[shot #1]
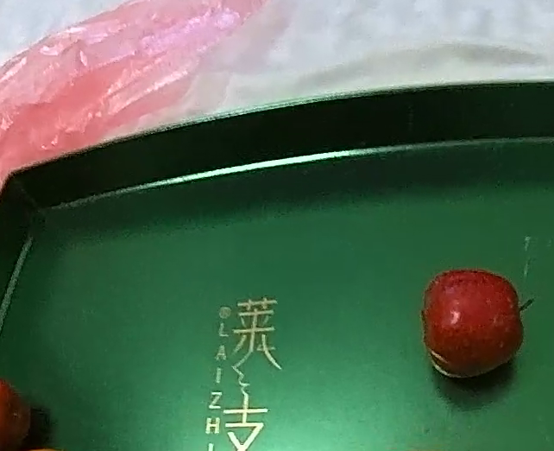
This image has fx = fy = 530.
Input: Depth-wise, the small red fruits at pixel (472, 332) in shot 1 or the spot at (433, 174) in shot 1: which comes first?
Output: the small red fruits at pixel (472, 332) in shot 1
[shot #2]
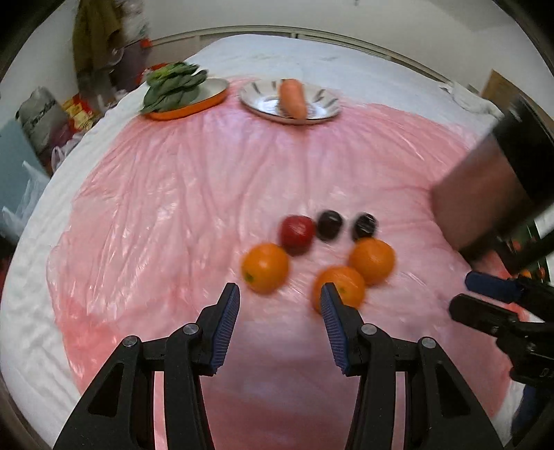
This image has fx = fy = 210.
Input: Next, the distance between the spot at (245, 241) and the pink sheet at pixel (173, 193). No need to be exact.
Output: ~93 millimetres
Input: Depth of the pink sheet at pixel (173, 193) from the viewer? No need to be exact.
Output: ~197 millimetres
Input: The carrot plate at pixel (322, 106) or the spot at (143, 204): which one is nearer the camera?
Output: the spot at (143, 204)
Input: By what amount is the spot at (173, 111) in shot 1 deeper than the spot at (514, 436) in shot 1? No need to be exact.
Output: ~139 millimetres
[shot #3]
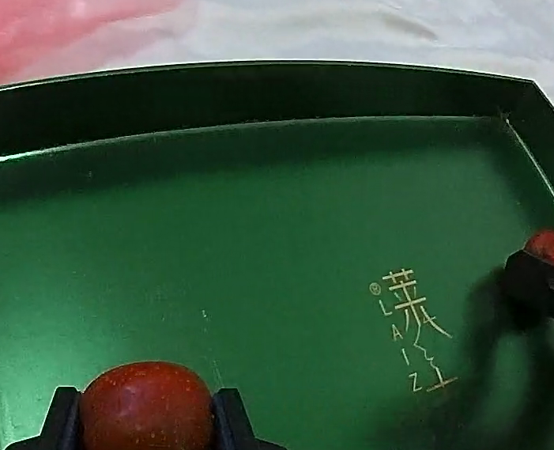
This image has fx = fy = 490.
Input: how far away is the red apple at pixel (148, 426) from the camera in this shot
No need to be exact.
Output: ~92 millimetres
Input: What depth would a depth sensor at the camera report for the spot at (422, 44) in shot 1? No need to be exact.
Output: ~272 millimetres
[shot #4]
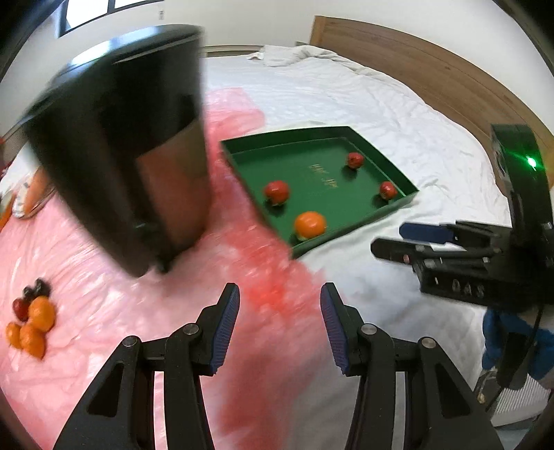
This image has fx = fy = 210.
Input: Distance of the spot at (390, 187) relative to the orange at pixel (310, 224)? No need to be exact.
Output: ~189 millimetres
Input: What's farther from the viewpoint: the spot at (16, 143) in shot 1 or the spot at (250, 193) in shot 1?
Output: the spot at (16, 143) in shot 1
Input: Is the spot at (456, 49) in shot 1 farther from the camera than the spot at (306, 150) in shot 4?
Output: no
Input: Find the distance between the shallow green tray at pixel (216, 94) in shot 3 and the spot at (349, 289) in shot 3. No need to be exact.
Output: ~80 millimetres
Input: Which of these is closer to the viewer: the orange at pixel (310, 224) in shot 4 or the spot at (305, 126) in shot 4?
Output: the orange at pixel (310, 224) in shot 4
